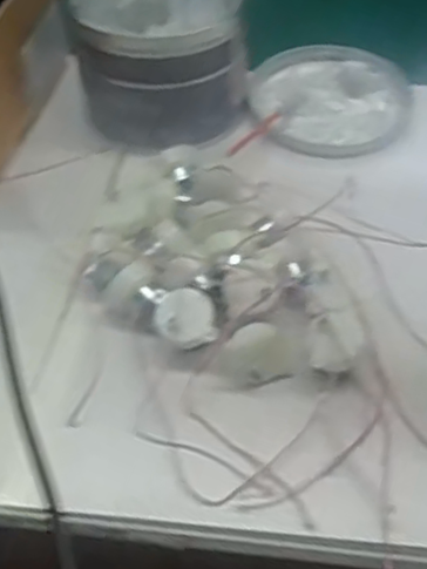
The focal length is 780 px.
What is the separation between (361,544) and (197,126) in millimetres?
313

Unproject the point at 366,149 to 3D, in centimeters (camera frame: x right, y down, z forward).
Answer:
(11.7, -10.3, 58.1)

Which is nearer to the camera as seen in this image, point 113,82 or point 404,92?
point 113,82

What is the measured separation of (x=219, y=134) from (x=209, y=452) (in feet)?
0.83

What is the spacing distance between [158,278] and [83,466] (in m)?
0.11

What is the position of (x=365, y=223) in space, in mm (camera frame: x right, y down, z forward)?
(104, -42, 525)

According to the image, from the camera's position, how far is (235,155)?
550 mm

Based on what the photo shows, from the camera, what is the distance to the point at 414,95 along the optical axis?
0.61 m

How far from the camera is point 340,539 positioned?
1.285ft

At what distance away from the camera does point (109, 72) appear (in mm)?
528

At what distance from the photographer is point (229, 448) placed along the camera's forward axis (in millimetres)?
425

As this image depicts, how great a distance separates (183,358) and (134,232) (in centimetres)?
9.9

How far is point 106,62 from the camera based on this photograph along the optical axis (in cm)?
52.2

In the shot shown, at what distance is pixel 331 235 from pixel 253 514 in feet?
0.66

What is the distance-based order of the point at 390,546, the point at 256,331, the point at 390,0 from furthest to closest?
1. the point at 390,0
2. the point at 256,331
3. the point at 390,546

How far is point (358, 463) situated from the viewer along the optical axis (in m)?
0.41

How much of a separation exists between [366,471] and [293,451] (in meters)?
0.04

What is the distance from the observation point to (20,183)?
0.56 m

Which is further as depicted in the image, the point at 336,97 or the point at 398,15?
the point at 398,15

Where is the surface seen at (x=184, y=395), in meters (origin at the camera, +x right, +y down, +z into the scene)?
(-0.015, 0.060, 0.445)

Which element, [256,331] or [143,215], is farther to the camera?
[143,215]

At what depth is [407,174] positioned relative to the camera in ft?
1.87

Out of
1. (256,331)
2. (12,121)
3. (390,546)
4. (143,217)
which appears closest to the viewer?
(390,546)
